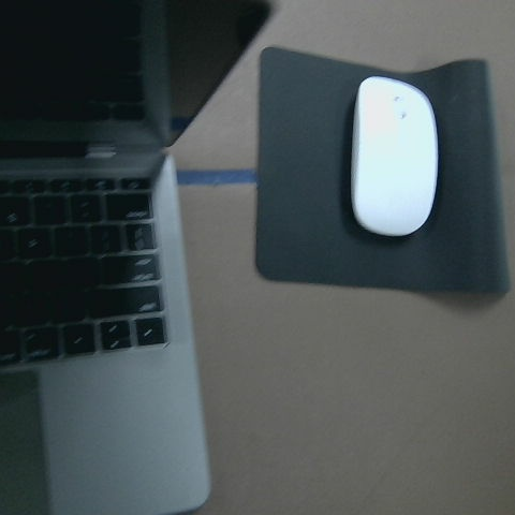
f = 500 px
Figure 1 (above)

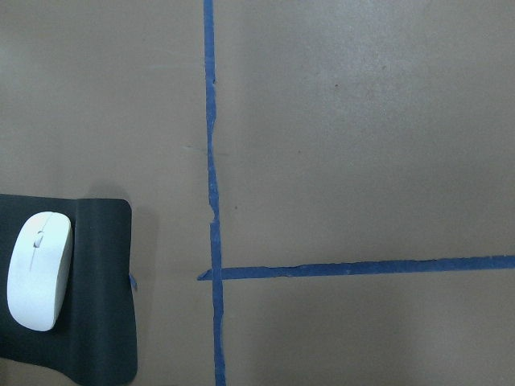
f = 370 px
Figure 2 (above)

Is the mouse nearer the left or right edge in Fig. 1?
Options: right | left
right
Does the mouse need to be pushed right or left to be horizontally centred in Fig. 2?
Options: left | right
right
